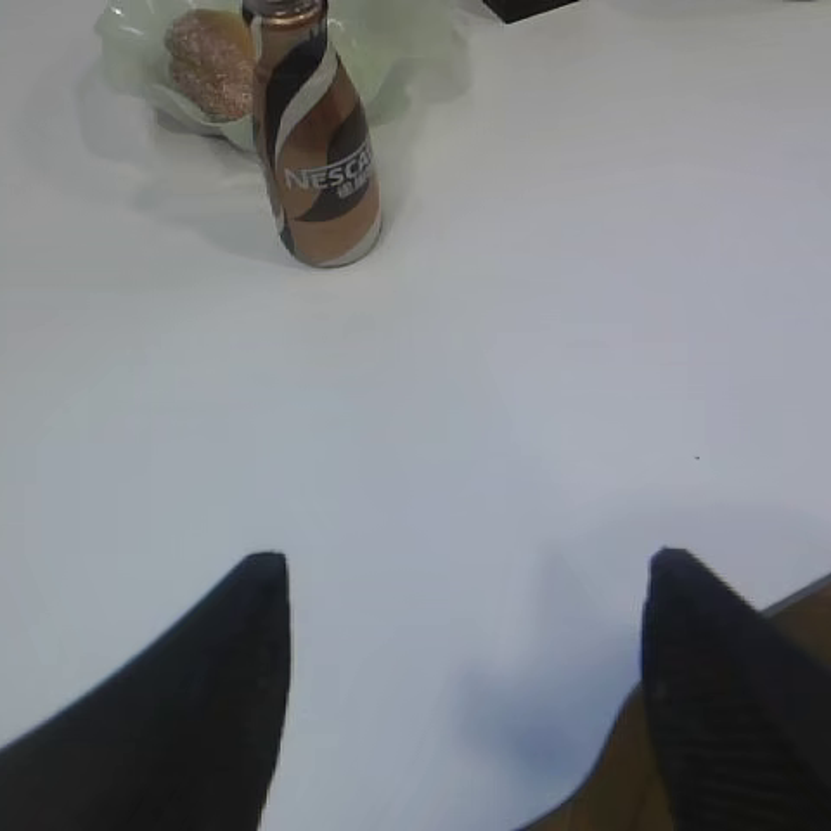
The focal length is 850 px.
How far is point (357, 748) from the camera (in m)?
0.313
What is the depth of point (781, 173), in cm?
49.3
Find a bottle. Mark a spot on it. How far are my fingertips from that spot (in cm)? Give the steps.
Where the fingertips would meet: pixel (466, 612), depth ~ 12.0 cm
Bottle: pixel (314, 148), depth ~ 40.1 cm
Ahead = object depth - fingertip depth = 40.1 - 12.0 = 28.1 cm
Right of the fingertips ~ -6.6 cm
Down from the fingertips ~ -14.5 cm
Straight-line distance = sqrt(ahead**2 + right**2 + down**2) = sqrt(28.1**2 + (-6.6)**2 + (-14.5)**2) = 32.3 cm
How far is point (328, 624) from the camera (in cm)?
34.1
